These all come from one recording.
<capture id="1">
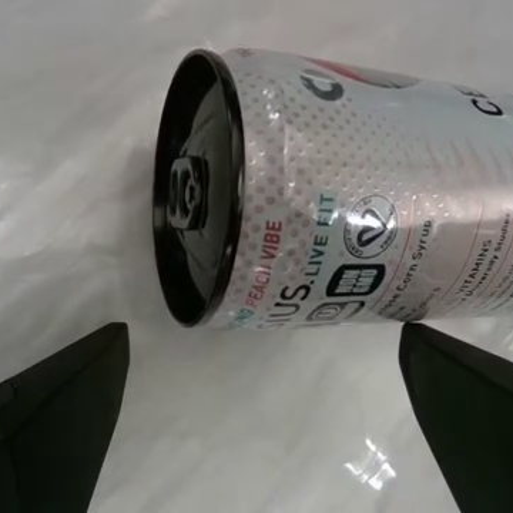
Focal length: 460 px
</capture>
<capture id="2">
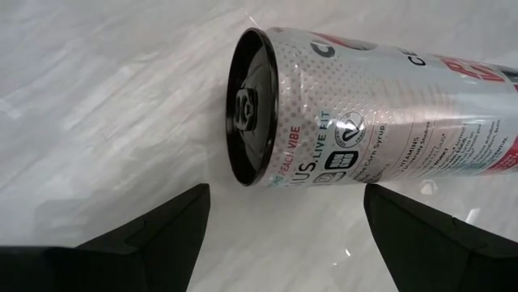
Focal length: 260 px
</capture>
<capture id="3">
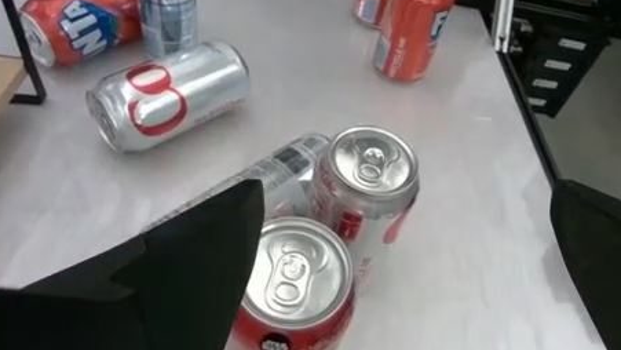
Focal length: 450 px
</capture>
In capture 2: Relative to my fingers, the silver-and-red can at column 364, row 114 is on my right.
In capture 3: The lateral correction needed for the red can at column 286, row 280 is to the left.
